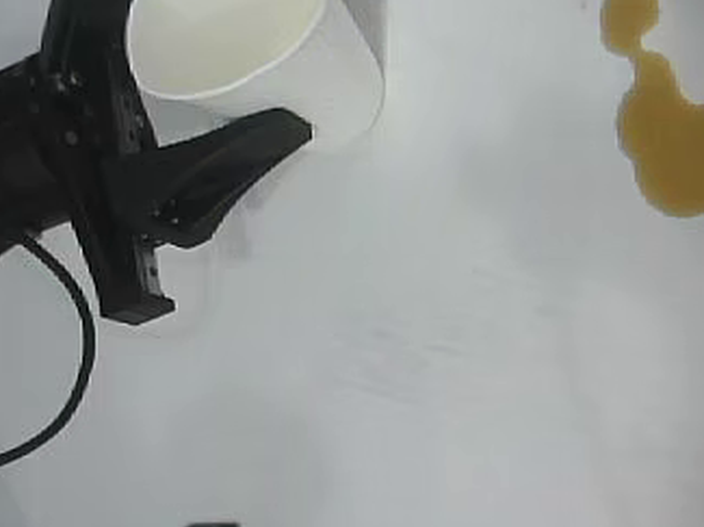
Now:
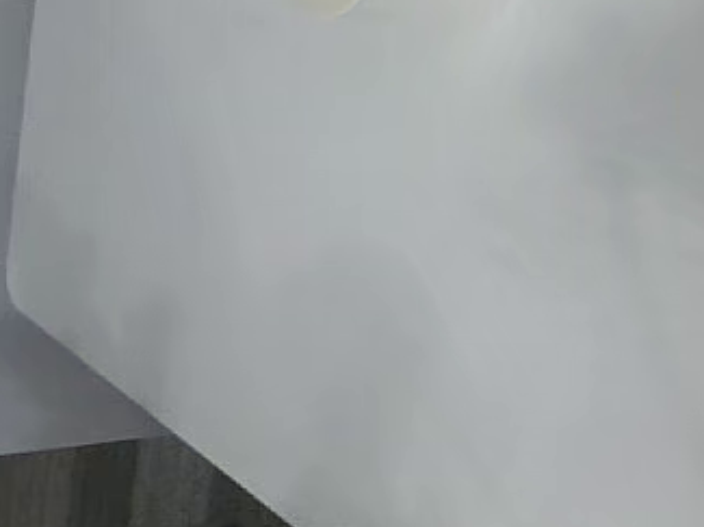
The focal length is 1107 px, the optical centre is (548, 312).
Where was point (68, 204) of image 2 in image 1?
out of view
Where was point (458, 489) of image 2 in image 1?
out of view
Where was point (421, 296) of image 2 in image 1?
[307, 428]
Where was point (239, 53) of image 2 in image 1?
hidden
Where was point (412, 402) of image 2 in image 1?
out of view
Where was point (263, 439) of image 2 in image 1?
out of view
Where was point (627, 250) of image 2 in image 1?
[501, 356]
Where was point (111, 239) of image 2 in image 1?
[2, 407]
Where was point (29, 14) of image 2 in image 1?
out of view
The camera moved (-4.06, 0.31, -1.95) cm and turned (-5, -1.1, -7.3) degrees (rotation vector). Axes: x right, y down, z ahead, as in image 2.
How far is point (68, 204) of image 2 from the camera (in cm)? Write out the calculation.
In image 1: out of view, so can't triangulate
Depth by eye ≈ 71.1 cm
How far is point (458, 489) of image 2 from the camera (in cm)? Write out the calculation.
In image 1: out of view, so can't triangulate
Depth by eye ≈ 49.7 cm
